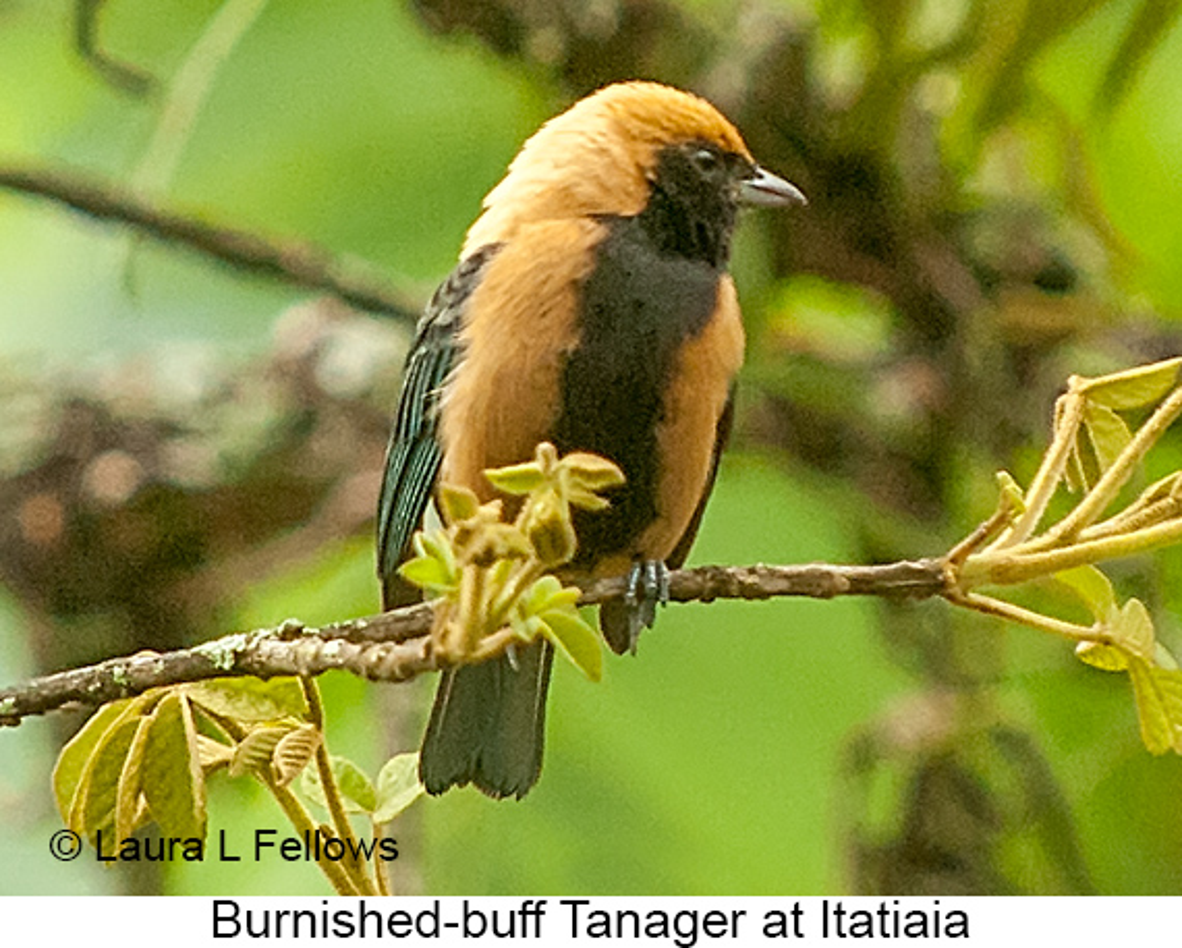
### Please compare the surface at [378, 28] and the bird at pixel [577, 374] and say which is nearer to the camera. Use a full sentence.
Comparing how far the surface at [378, 28] and the bird at pixel [577, 374] are from the camera, the nearer is the bird at pixel [577, 374].

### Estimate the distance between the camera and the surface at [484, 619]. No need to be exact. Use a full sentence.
Measured from the camera, the surface at [484, 619] is 349 mm away.

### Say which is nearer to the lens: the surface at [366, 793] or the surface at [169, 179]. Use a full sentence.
Of the surface at [366, 793] and the surface at [169, 179], the one in front from the camera's view is the surface at [366, 793].

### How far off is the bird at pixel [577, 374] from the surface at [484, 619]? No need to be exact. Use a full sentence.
The actual distance between the surface at [484, 619] and the bird at pixel [577, 374] is close to 152 mm.

